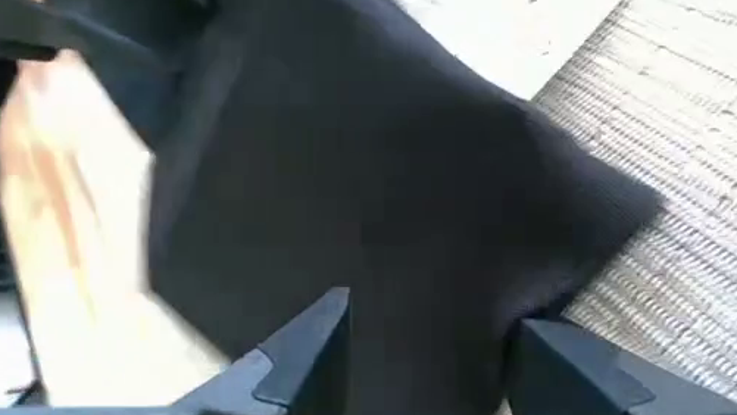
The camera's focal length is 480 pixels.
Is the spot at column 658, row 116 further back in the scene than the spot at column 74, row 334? no
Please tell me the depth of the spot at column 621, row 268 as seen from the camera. 0.100 m
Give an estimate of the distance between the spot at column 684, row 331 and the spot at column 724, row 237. 0.021 m
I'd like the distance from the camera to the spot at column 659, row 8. 0.109 m
